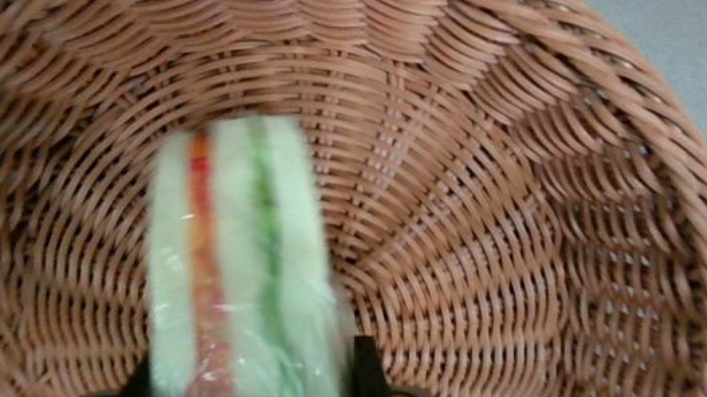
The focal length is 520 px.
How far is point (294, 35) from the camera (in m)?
0.173
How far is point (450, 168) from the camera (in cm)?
18.6
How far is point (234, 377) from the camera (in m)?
0.125
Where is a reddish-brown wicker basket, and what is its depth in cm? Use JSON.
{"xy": [509, 161], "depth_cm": 18.4}
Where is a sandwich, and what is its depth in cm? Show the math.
Location: (246, 279)
Endpoints: (148, 290), (342, 293)
Size in the image = √((342 − 148)² + (293 − 290)²) = 194 px
Real size ≈ 5.1 cm
Distance = focal length × real size / size in the image = 520 × 5.1 / 194 = 13.7 cm
